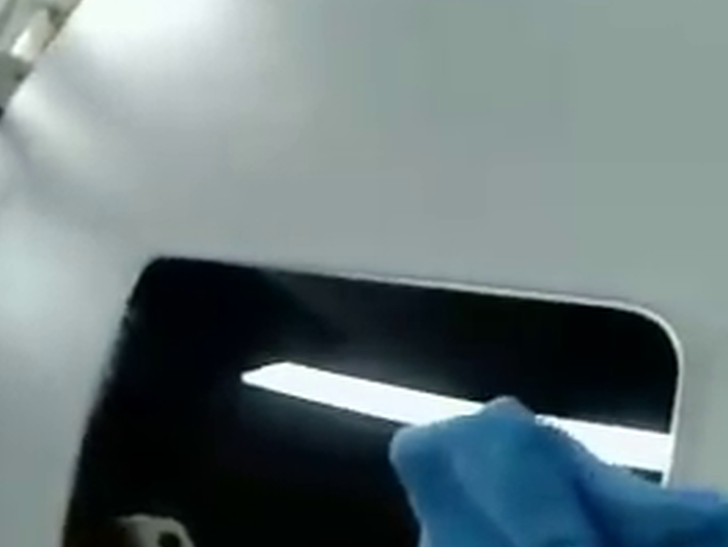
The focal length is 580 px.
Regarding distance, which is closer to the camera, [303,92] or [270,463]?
[270,463]

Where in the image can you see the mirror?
(361,471)

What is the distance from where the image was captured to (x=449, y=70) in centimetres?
22.5

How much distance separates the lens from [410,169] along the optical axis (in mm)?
209

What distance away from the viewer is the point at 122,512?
0.21 meters

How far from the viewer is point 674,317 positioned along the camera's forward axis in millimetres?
138

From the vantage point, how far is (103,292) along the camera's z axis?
282 mm

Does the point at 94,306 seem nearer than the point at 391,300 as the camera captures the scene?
No

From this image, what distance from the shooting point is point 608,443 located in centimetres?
12.9

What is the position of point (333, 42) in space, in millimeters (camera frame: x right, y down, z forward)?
(-21, -114, 277)

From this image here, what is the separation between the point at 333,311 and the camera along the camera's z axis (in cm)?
19.1

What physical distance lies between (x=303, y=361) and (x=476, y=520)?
0.286 ft

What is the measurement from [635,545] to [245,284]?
0.539ft

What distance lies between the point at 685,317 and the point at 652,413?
0.03 meters

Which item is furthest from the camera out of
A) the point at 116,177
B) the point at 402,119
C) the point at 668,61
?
the point at 116,177

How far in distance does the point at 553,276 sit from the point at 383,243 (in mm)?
62

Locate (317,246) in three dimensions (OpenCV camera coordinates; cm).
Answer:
(-1.7, -1.0, 21.4)

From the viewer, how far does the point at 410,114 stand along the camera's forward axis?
0.22 metres
